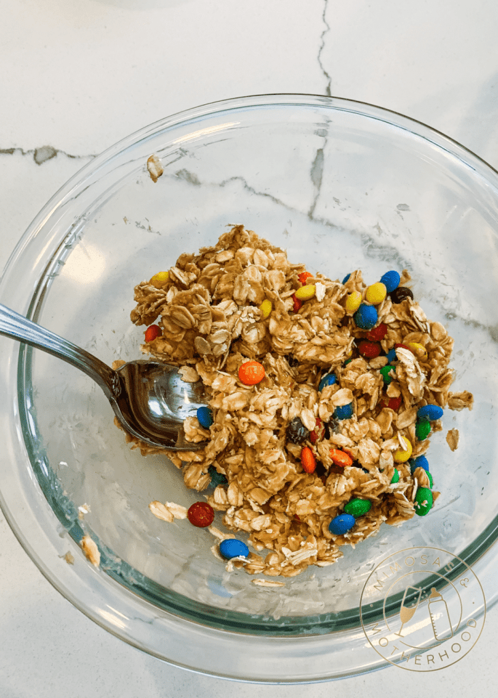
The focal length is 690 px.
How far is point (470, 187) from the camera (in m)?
0.275
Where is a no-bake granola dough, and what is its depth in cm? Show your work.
Pixel: (289, 393)
Opposite edges: (205, 248), (372, 532)
Apparent size = sqrt((372 - 205)^2 + (532 - 248)^2) = 329 px
True size ≈ 12.5 cm
Depth = focal length * true size / apparent size = 690 * 12.5 / 329 = 26.2 cm
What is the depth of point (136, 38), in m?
0.335
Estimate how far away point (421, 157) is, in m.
0.278
